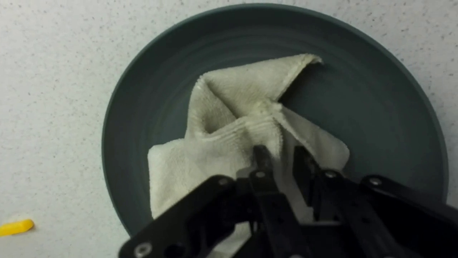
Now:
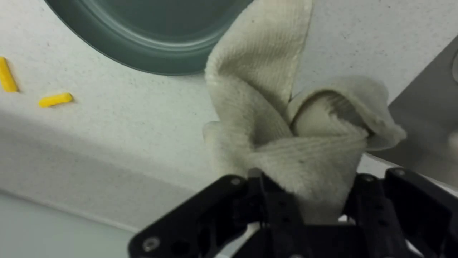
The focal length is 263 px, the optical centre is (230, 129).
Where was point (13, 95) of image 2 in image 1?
out of view
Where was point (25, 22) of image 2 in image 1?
[101, 234]
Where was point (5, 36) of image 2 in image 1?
[78, 245]
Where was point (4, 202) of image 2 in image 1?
out of view
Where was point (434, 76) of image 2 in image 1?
out of view
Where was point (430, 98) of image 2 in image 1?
out of view
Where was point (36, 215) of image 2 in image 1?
out of view
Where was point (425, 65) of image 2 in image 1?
out of view
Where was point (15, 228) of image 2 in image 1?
out of view
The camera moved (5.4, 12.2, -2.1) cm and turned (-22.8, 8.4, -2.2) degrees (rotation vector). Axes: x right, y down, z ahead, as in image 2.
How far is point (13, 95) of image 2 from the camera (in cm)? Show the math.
In image 1: out of view, so can't triangulate
Estimated depth ~ 39.2 cm
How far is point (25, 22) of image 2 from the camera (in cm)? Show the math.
In image 1: (101, 234)
Lens distortion: small
Corrected for the turn = (101, 234) rotated by (22.8, -8.4, 2.2) degrees = (59, 122)
Parallax in y = 122 - 22 = 100 px
Pixels from centre = 122 - 129 = -7 px
Depth = (focal length * move down - pixels from centre * move ahead) / parallax = (263 * 12.2 - (-7) * (-2.1)) / 100 = (3208.6 - 14.7) / 100 = 3193.9 / 100 = 31.9 cm
